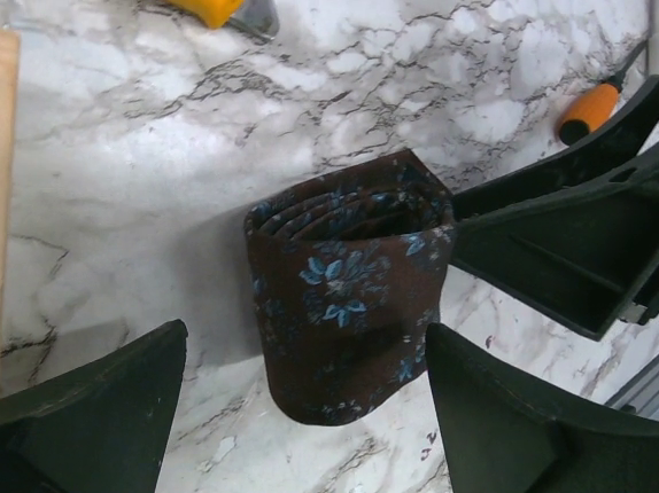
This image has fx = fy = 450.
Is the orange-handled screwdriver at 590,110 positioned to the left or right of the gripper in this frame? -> Right.
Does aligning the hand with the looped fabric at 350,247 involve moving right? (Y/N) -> Y.
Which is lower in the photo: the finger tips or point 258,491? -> Point 258,491.
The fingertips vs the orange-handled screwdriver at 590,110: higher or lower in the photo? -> Lower.
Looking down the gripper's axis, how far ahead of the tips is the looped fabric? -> 1.4 cm.
